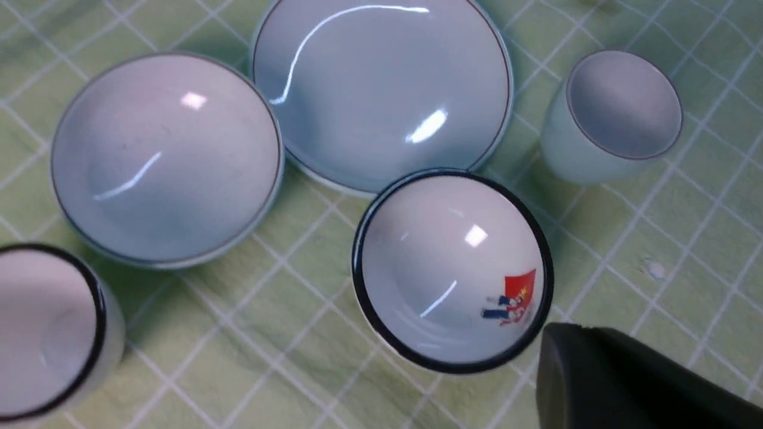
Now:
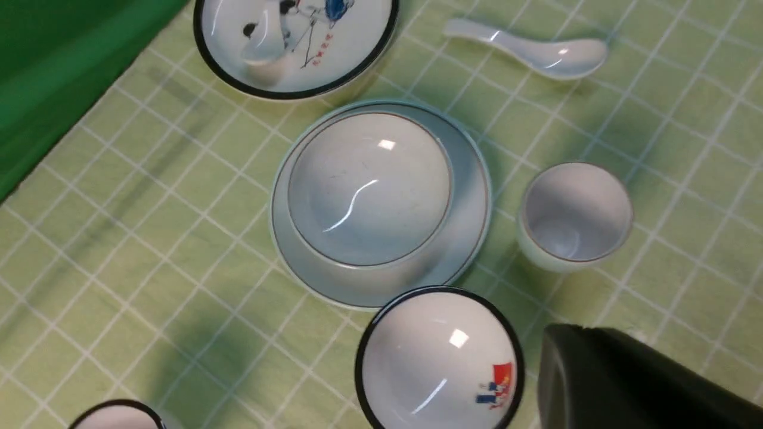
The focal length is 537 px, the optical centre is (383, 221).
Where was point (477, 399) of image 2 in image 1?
[483, 314]
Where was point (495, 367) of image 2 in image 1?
[507, 279]
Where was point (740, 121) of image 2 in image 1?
out of view
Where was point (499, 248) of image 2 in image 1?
[513, 155]
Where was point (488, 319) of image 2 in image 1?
[514, 216]
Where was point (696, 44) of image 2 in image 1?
out of view
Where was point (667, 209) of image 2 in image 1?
[691, 141]
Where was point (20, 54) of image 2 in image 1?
out of view
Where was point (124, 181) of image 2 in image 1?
out of view
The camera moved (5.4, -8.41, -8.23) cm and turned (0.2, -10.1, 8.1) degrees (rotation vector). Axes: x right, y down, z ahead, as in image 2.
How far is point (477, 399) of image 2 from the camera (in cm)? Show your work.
Match in image 1: (483, 314)
Lens distortion: small
Corrected for the turn = (483, 314) rotated by (-0.2, 10.1, -8.1) degrees = (598, 298)
Parallax in x = 598 - 477 = 121 px
Pixels from centre = 598 - 383 = 215 px
Depth = (focal length * move right - pixels from centre * move ahead) / parallax = (537 * 5.4 - 215 * (-8.23)) / 121 = (2899.8 - (-1769.45)) / 121 = 4669.25 / 121 = 38.6 cm
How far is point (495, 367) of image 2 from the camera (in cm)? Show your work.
Match in image 1: (507, 279)
Lens distortion: small
Corrected for the turn = (507, 279) rotated by (-0.2, 10.1, -8.1) degrees = (620, 258)
Parallax in x = 620 - 495 = 125 px
Pixels from centre = 620 - 383 = 237 px
Depth = (focal length * move right - pixels from centre * move ahead) / parallax = (537 * 5.4 - 237 * (-8.23)) / 125 = (2899.8 - (-1950.51)) / 125 = 4850.31 / 125 = 38.8 cm
